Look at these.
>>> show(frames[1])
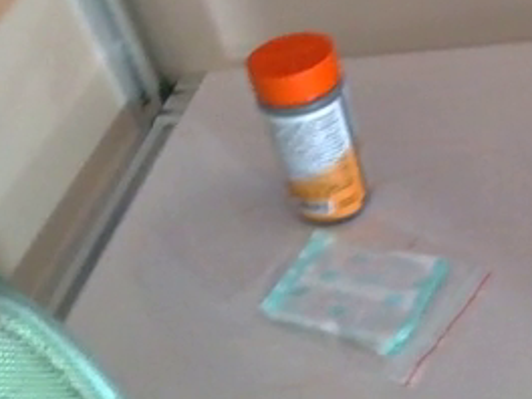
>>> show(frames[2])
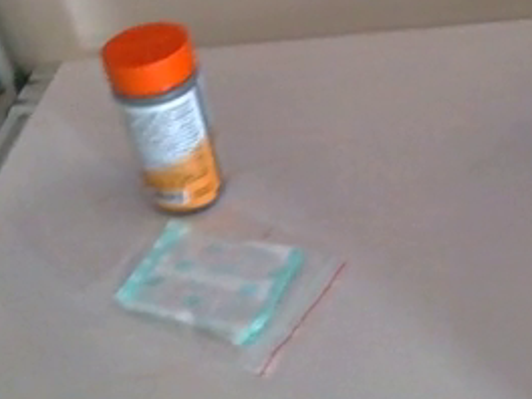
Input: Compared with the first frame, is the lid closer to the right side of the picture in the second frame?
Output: no
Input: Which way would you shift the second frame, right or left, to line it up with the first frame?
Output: right
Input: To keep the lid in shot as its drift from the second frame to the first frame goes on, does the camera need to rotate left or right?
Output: right
